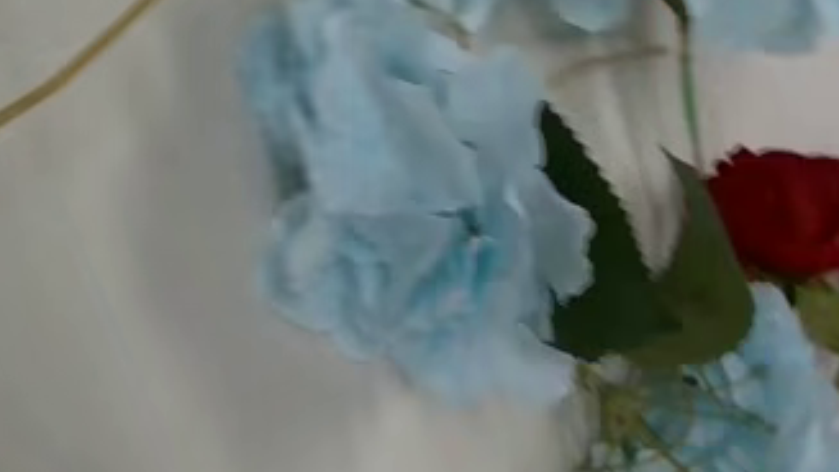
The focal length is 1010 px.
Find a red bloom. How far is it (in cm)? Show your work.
Location: (783, 214)
Edges: (781, 275), (786, 152)
Apparent size = √((786 − 781)² + (275 − 152)²) = 123 px
Physical size ≈ 5.9 cm
Distance from the camera = focal length × physical size ÷ apparent size = 1010 × 5.9 ÷ 123 = 48.4 cm
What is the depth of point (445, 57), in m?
0.303
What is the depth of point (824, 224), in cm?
47.0
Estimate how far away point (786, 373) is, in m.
0.421
